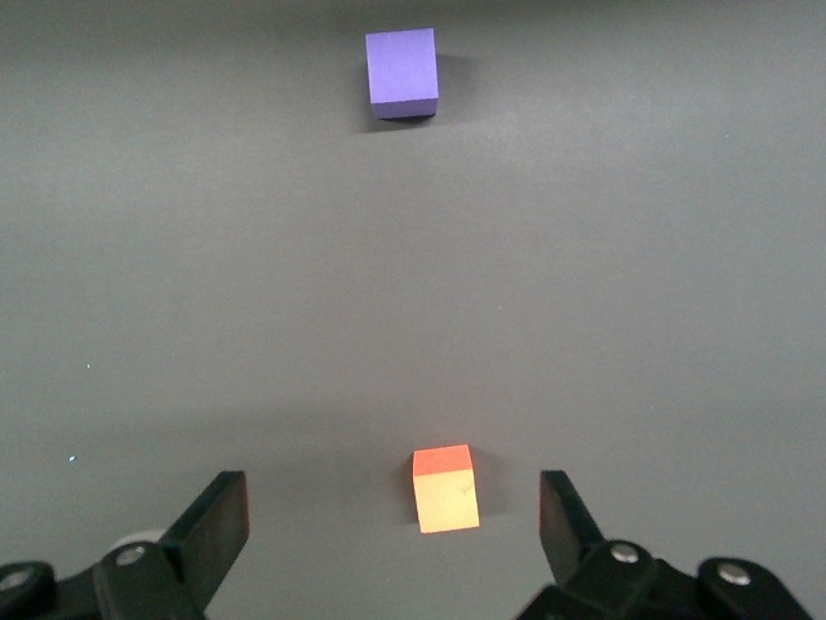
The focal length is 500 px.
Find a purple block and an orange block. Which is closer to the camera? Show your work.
Purple block: at (403, 76), depth ~ 45.1 cm
Orange block: at (443, 470), depth ~ 50.2 cm
Comparison: 45.1 < 50.2
Closer: purple block
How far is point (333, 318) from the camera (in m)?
0.537
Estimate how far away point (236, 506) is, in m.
0.148
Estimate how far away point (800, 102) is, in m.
0.501
